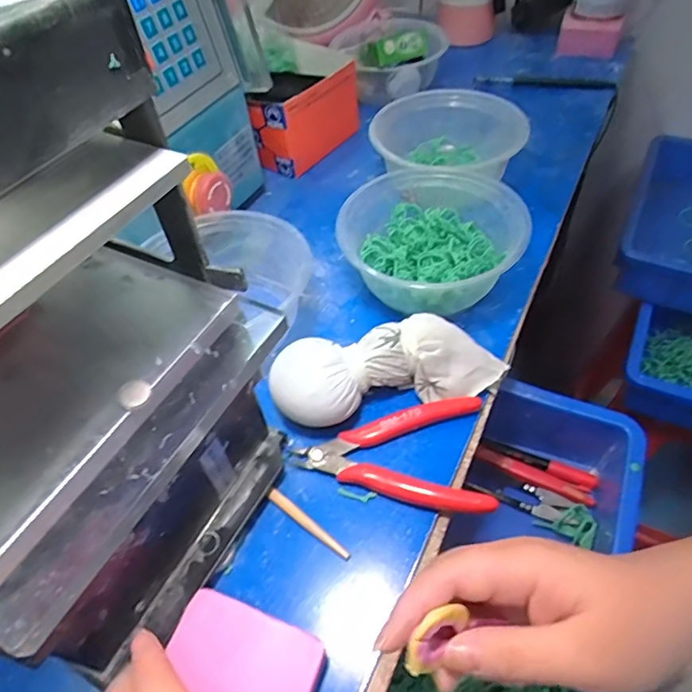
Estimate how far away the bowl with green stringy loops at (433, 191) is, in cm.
40.5
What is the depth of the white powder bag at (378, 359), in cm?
34.4
